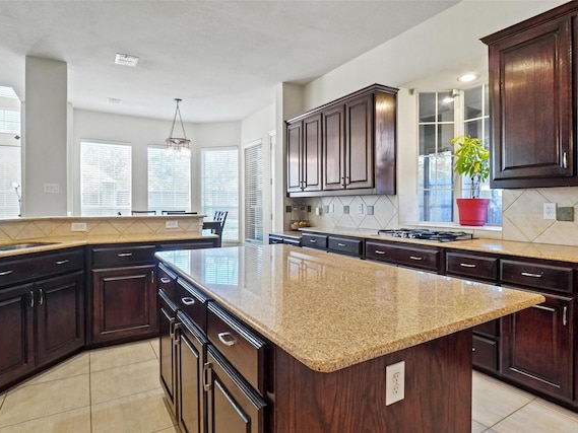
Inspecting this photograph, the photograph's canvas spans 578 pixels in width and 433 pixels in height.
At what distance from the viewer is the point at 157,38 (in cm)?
358

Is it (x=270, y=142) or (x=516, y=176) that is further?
(x=270, y=142)

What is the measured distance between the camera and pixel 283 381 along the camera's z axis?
33.8 inches

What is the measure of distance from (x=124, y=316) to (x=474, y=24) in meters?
3.85

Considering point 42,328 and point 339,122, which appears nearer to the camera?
point 42,328

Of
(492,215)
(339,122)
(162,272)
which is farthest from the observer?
(339,122)

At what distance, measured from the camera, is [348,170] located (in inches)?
150

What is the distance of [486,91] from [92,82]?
4919 millimetres

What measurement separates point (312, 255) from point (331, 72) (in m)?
3.19

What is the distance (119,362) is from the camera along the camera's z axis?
110 inches

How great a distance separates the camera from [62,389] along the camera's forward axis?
239 cm

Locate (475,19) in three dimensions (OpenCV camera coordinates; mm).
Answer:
(1523, -1604, 2835)

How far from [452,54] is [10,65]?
4934 mm

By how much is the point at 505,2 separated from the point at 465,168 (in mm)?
1267

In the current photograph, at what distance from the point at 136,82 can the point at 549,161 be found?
193 inches

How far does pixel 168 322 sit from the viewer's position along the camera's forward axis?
1946 mm

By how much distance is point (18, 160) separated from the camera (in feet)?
19.4

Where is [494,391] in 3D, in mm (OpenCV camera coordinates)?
(1309, 1121, 2219)

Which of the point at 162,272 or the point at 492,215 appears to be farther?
the point at 492,215

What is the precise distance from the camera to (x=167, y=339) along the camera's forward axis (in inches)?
78.0

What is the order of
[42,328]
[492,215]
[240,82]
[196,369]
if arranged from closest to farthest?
1. [196,369]
2. [42,328]
3. [492,215]
4. [240,82]

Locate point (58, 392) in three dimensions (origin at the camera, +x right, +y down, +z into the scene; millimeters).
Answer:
(-1532, 1175, 2353)

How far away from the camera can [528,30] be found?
7.47ft
